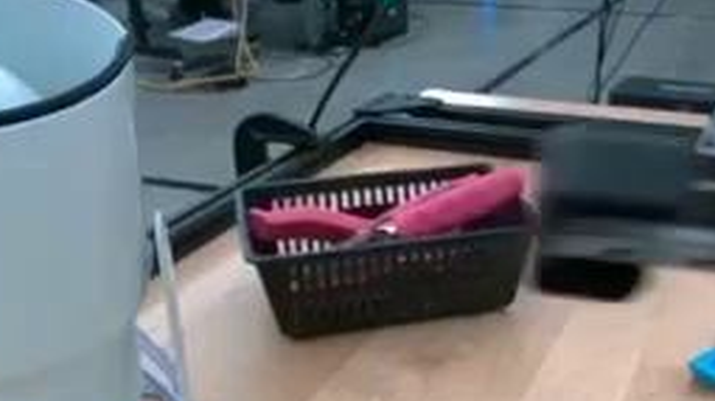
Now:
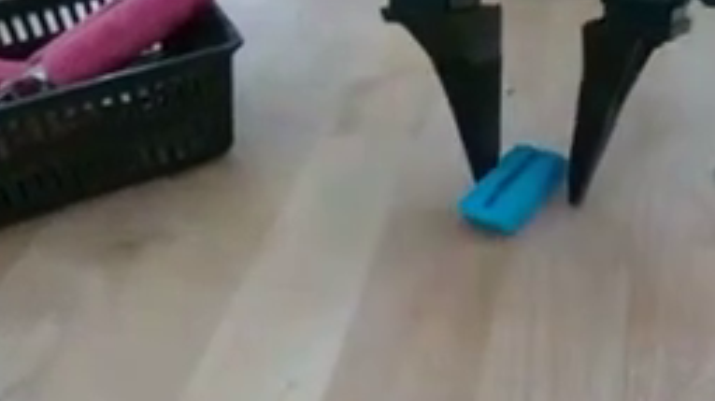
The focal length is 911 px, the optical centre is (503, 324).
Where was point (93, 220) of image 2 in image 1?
[407, 338]
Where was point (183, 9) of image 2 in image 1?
[503, 198]
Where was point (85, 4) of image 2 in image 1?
[415, 185]
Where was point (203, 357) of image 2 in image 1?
out of view
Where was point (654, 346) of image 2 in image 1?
out of view
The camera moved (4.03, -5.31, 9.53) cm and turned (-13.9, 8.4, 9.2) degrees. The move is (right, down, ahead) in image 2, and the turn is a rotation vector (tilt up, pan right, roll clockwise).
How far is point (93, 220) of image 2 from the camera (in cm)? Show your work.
In image 1: (407, 338)
Lens distortion: small
Corrected for the turn = (407, 338) rotated by (13.9, -8.4, -9.2) degrees = (250, 139)
Parallax in x = 250 - 93 = 157 px
Pixels from centre = 250 - 503 = -253 px
Depth = (focal length · move right - pixels from centre · move ahead) / parallax = (911 · 4.03 - (-253) · 9.53) / 157 = (3671.33 - (-2411.09)) / 157 = 6082.42 / 157 = 38.7 cm
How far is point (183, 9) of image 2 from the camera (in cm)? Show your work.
In image 1: (503, 198)
Lens distortion: small
Corrected for the turn = (503, 198) rotated by (13.9, -8.4, -9.2) degrees = (323, -30)
Parallax in x = 323 - 183 = 140 px
Pixels from centre = 323 - 503 = -180 px
Depth = (focal length · move right - pixels from centre · move ahead) / parallax = (911 · 4.03 - (-180) · 9.53) / 140 = (3671.33 - (-1715.4)) / 140 = 5386.73 / 140 = 38.5 cm
